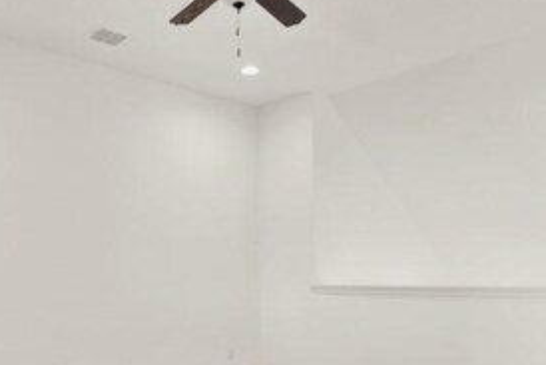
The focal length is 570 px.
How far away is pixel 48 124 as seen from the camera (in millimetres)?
4458

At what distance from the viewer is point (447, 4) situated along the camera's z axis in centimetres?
421

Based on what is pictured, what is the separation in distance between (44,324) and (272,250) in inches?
99.3

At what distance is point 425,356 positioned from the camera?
4750mm

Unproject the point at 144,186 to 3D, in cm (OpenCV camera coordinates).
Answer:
(-116, 5, 506)

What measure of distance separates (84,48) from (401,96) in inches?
112

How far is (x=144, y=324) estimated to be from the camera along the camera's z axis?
4.85m

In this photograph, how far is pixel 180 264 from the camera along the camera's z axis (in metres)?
5.24

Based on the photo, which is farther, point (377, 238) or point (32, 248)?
point (377, 238)

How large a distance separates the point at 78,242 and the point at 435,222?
121 inches

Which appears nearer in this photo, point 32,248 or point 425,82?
point 32,248

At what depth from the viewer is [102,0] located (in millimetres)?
3856

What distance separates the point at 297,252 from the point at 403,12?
7.97 feet

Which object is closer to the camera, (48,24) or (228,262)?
(48,24)

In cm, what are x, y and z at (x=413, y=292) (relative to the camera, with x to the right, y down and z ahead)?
(117, 95, 490)

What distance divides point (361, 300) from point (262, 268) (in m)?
1.22

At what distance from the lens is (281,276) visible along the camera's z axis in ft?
19.1

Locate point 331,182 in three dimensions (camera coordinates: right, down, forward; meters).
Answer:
(0.55, 0.04, 5.81)

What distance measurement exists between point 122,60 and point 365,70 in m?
2.13

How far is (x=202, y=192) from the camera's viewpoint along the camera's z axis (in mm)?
5570

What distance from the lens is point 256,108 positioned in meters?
6.30
